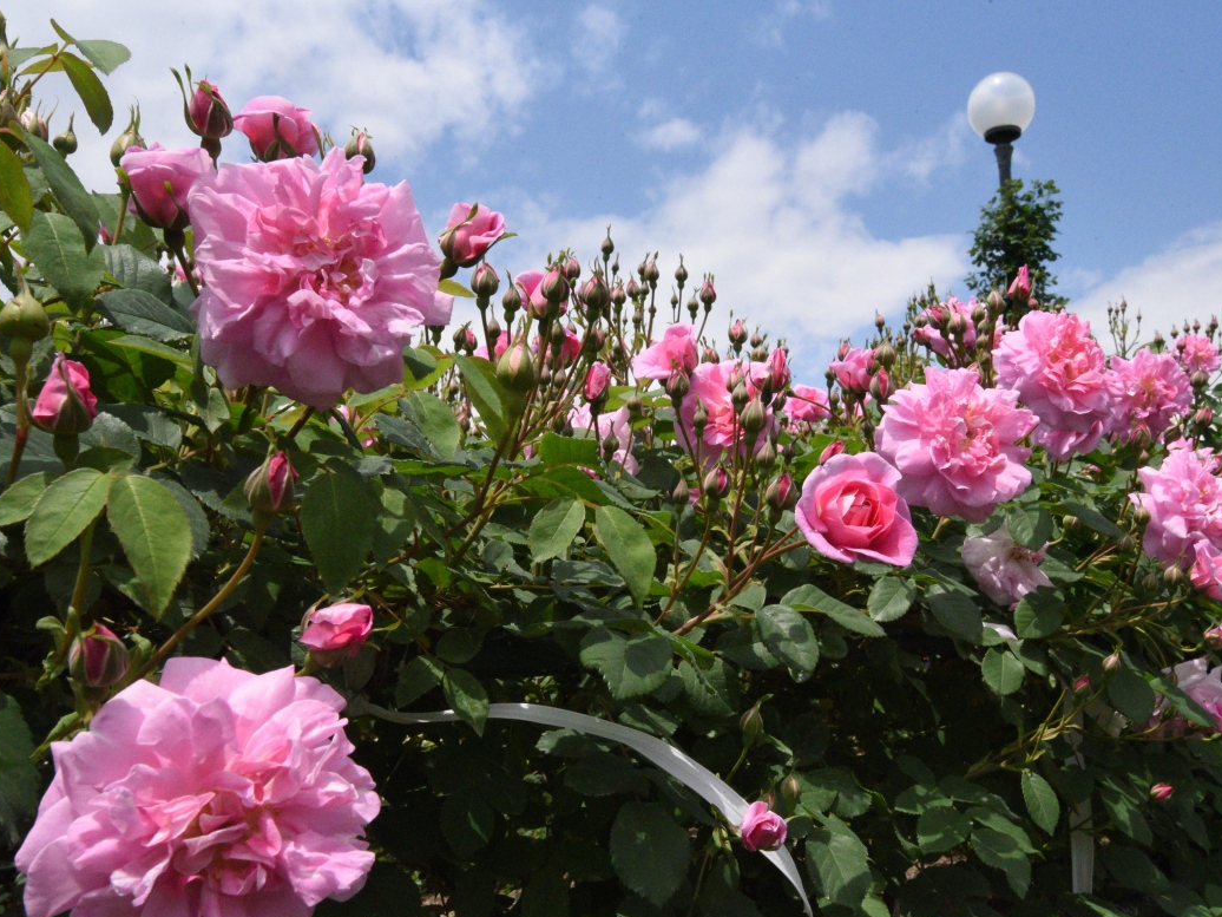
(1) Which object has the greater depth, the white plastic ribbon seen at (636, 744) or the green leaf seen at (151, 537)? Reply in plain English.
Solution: That would be the white plastic ribbon.
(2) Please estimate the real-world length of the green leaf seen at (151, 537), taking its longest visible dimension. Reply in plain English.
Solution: About 4.2cm.
